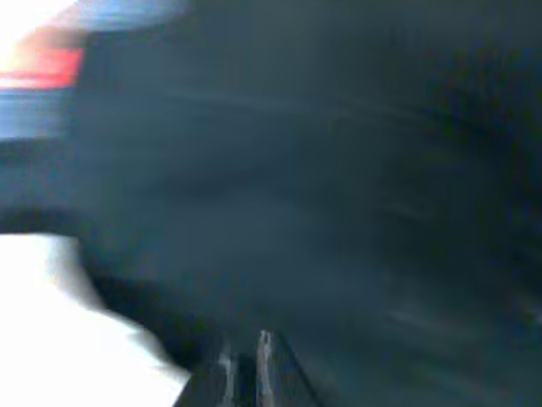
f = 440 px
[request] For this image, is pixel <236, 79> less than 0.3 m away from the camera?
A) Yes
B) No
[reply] A
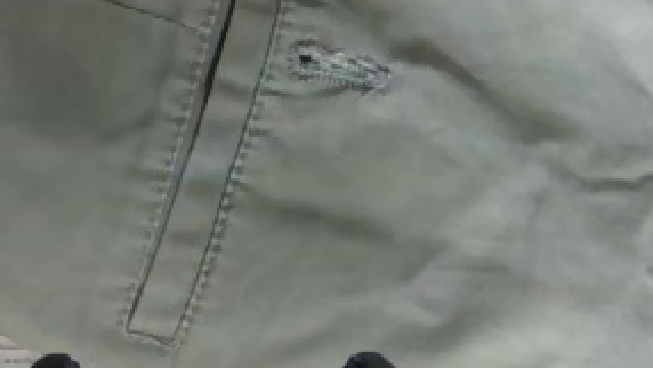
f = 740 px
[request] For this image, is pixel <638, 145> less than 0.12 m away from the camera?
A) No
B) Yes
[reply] A
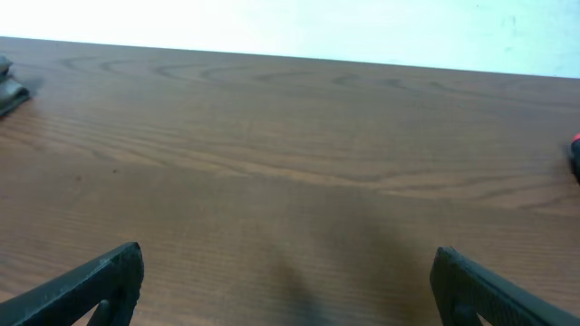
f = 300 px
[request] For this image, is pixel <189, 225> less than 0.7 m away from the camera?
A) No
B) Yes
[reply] B
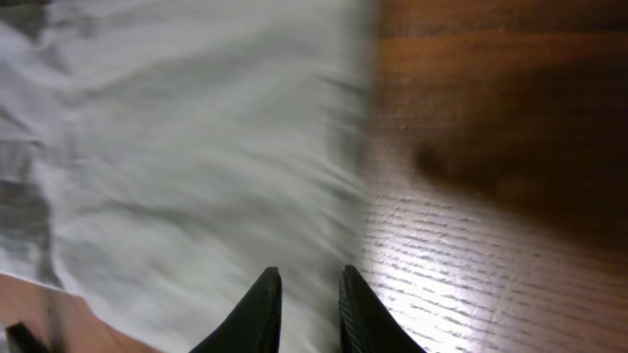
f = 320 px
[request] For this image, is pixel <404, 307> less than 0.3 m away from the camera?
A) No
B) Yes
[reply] B
